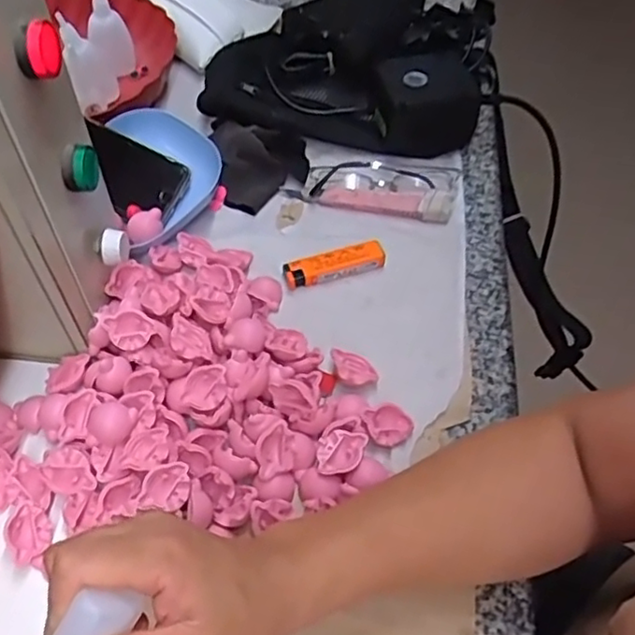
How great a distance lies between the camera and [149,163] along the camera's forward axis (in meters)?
0.574

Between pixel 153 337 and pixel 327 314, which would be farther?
pixel 327 314

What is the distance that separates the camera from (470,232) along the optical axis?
56.7 cm

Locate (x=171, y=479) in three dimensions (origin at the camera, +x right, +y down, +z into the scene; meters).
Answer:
(-0.092, 0.102, 0.387)

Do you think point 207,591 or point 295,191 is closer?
point 207,591

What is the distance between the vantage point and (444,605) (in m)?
0.379

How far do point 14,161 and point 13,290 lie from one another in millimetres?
99

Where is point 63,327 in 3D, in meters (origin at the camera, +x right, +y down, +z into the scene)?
(-0.178, 0.007, 0.429)

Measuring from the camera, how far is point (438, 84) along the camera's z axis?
590 mm

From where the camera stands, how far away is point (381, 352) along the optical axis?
0.485 metres

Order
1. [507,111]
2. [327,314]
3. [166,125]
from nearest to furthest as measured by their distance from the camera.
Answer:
[327,314] < [166,125] < [507,111]

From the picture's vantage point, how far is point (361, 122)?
630 millimetres

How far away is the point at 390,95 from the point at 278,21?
0.210 m

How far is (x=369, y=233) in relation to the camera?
56.1cm

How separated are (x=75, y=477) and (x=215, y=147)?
0.317 meters

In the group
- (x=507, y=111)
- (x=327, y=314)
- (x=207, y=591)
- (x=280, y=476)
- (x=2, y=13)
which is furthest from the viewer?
(x=507, y=111)

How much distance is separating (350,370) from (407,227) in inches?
6.40

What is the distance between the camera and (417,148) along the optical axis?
62.5 centimetres

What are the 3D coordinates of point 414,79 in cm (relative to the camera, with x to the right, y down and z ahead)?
(8.2, -20.7, 59.9)

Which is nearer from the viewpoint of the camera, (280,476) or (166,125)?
(280,476)

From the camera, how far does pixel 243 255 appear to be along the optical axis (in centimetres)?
53.3

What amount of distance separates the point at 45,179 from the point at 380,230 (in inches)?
11.28

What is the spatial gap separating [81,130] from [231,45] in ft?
1.101
